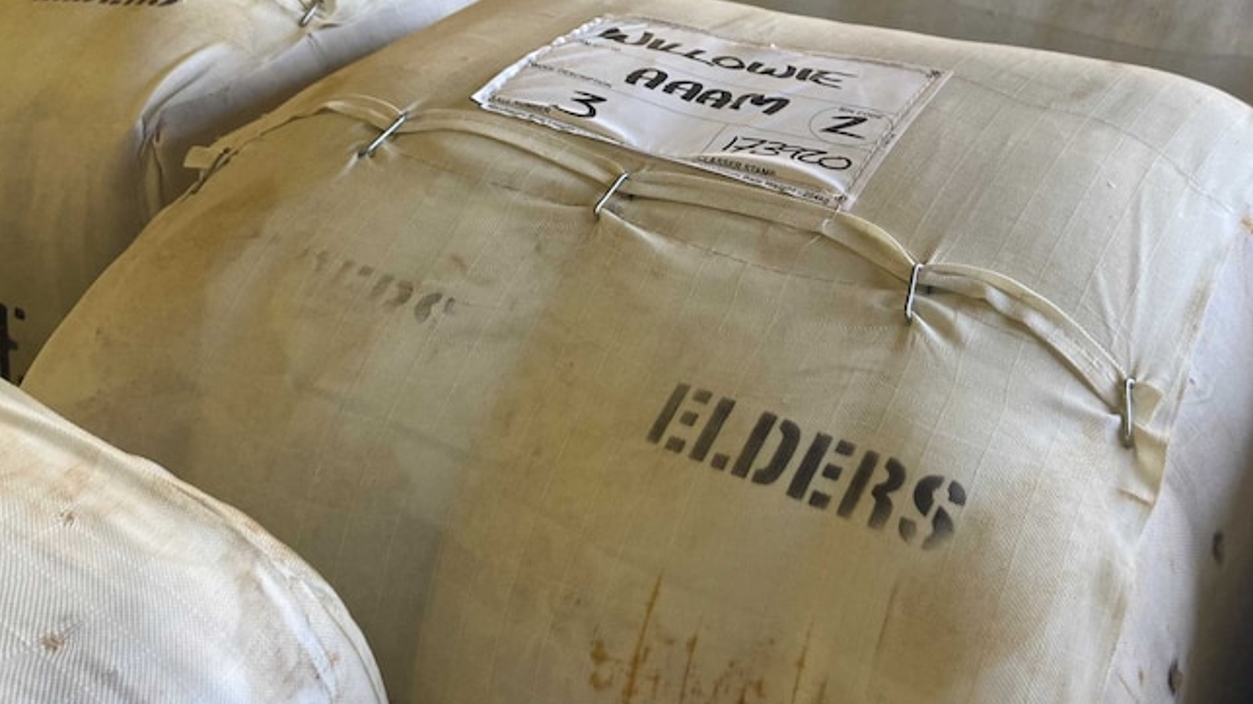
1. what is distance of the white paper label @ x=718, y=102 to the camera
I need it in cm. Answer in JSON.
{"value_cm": 135.0}
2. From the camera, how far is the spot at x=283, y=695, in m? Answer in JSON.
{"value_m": 1.004}
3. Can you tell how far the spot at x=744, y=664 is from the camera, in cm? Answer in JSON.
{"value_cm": 110.3}
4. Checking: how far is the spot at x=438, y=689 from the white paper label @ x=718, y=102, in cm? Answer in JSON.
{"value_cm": 44.7}
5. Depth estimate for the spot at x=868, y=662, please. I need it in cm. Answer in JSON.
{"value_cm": 107.9}
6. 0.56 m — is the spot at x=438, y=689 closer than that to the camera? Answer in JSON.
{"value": false}
